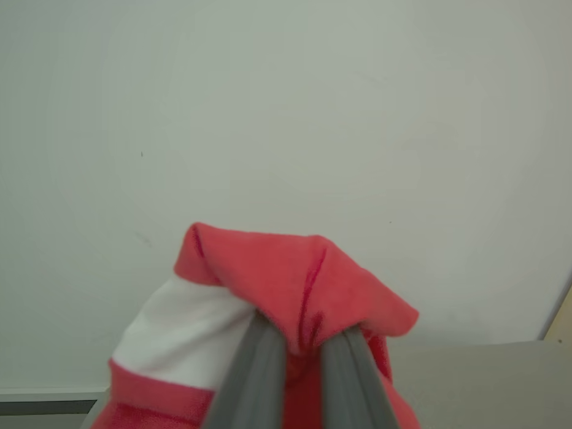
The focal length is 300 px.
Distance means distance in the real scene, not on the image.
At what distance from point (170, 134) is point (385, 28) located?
435 millimetres

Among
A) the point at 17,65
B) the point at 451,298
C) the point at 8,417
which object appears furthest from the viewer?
the point at 451,298

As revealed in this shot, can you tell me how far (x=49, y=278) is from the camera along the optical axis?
55.4cm

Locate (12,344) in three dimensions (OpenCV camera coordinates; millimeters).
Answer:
(-521, 247, 567)

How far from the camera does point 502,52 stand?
2.021ft

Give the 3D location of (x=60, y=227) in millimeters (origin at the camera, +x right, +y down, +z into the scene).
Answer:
(-391, 23, 538)

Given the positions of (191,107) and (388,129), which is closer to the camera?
(191,107)

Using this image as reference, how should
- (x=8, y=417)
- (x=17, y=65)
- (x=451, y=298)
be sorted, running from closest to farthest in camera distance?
(x=17, y=65) < (x=8, y=417) < (x=451, y=298)

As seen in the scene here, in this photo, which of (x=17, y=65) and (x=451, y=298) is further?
(x=451, y=298)

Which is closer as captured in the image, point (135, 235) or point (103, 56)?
point (103, 56)

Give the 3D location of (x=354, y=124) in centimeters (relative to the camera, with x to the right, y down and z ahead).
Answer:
(13.5, -17.8, 59.9)

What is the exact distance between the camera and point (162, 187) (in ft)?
1.831

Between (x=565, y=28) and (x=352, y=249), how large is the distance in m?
0.688

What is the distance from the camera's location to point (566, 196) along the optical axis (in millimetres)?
767

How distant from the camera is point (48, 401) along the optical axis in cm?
60.4

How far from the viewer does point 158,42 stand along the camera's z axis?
19.79 inches

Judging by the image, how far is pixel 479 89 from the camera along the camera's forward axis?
0.627 m

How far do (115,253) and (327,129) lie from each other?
1.512ft

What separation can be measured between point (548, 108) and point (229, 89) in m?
0.737

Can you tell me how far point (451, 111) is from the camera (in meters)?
0.630

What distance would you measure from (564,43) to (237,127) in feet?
2.486

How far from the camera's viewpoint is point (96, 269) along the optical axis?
56.8 cm

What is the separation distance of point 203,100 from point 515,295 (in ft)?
3.228
